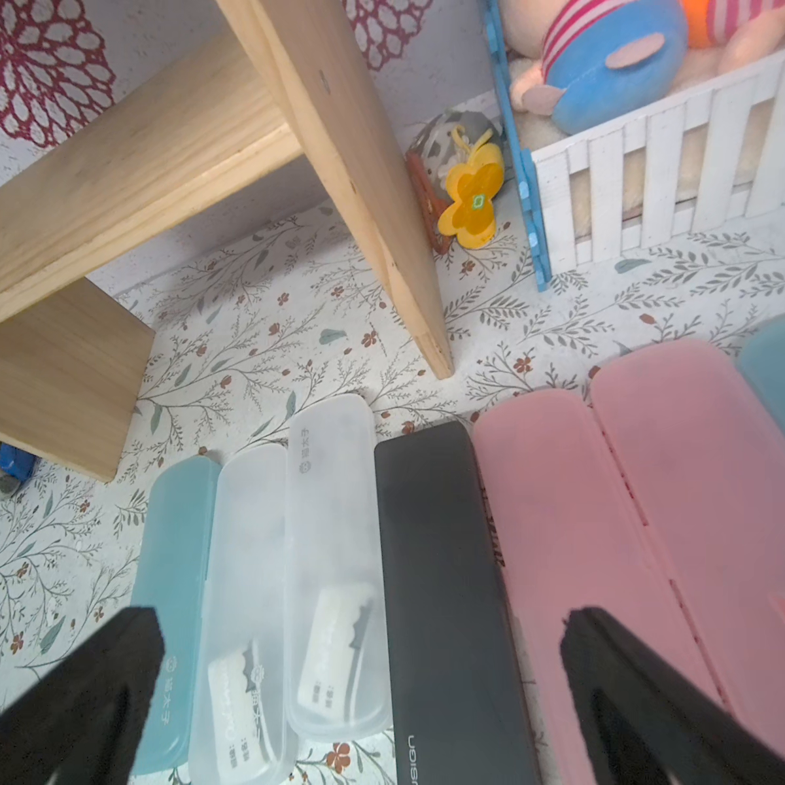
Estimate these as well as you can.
From the hand camera, give the black case at (460,715)'s vertical offset from the gripper centerline. Report lengths in m. Round it. Digits only. Count down as positive. +0.15
Tell me the sideways distance I'd have to cover to line up with the yellow flower toy. Report lengths in m. Round it. Digits only. Use signs: + is right. +0.09
In image space from the wrist cam, does the gripper go up or down toward the yellow flower toy? up
how far is the yellow flower toy in front of gripper along the direction its pointing
Report lengths in m. Round it. Digits only. 0.34
How far apart are the jaw tips and the light blue case at (173,560)? Report lengths in m. Round it. Digits only. 0.34
what sideways move puts the gripper in line with the black case at (460,715)? Report lengths in m. Round it. Digits only. Count right as positive. +0.05
How far should I advance the hand so its fingertips are level with the black case at (460,715)? Report lengths in m. Round it. Digits only. 0.07
